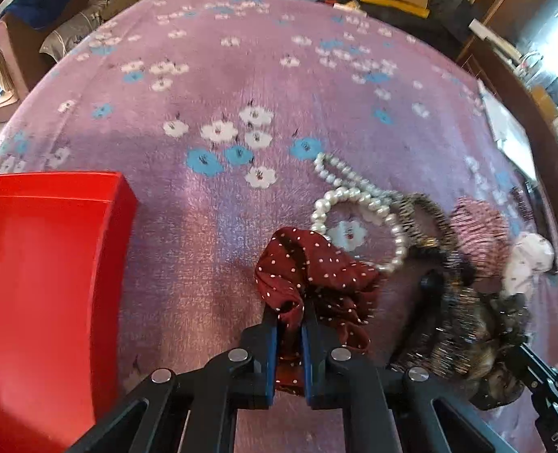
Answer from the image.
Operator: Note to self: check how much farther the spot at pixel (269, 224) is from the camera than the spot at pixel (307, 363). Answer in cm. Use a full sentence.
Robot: Taking the spot at pixel (307, 363) as the reference, the spot at pixel (269, 224) is farther away by 8.3 centimetres.
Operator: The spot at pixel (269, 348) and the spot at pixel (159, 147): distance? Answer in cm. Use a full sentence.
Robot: The straight-line distance between the spot at pixel (269, 348) and the spot at pixel (159, 147) is 15.8 centimetres.
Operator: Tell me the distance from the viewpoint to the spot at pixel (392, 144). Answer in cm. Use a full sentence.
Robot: The camera sees the spot at pixel (392, 144) at a depth of 20.8 centimetres.
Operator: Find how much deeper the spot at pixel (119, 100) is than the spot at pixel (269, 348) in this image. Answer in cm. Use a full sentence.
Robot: The extra depth of the spot at pixel (119, 100) over the spot at pixel (269, 348) is 9.7 centimetres.
